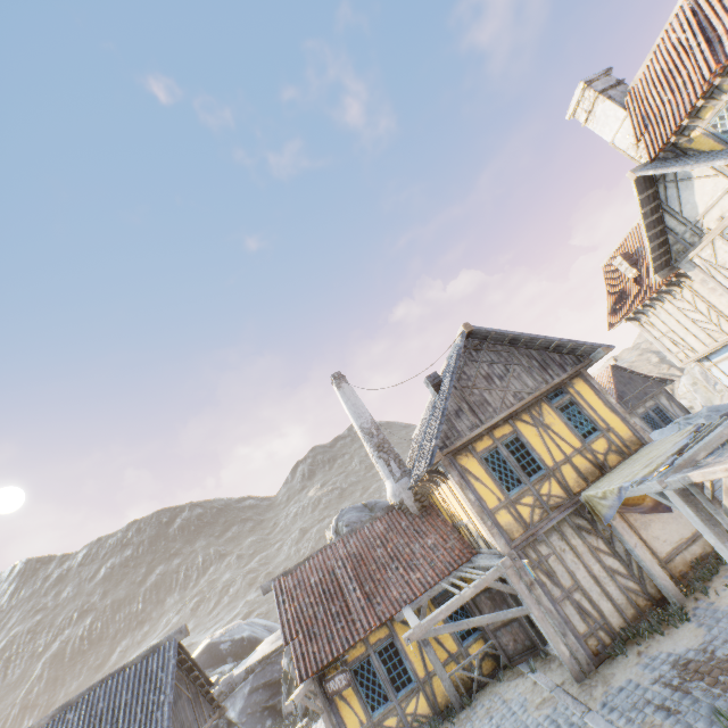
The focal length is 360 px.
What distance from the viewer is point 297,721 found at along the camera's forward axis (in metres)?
17.6

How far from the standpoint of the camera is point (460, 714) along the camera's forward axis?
10.3 m

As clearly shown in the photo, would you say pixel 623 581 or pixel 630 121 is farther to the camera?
pixel 630 121

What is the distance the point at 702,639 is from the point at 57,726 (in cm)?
1774

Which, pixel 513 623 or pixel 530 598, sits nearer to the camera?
pixel 530 598

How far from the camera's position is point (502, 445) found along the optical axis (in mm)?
11000

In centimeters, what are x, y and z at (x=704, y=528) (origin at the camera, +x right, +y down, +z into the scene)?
(672, 324, 718)

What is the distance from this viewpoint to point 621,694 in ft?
24.7

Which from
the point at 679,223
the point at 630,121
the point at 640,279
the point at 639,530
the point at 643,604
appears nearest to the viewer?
the point at 643,604

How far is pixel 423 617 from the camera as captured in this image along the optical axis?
37.5ft

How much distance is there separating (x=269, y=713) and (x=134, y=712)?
12.5 metres

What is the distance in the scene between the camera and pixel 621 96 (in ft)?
45.6

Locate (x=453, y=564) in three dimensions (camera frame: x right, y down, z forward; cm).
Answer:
(295, 663, 1202)

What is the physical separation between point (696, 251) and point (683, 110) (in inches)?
167

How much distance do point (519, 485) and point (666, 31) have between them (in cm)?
1526

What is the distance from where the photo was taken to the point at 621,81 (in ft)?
46.5

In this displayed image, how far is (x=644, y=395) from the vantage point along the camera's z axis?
75.0ft

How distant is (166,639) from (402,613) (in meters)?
8.10

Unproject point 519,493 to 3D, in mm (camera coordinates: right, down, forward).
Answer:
(4426, 3680, 10375)

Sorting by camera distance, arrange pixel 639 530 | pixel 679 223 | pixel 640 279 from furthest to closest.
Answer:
pixel 640 279, pixel 679 223, pixel 639 530

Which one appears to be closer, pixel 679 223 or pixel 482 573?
pixel 482 573

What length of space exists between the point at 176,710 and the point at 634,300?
22.8 meters

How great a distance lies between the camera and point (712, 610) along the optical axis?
8125 mm
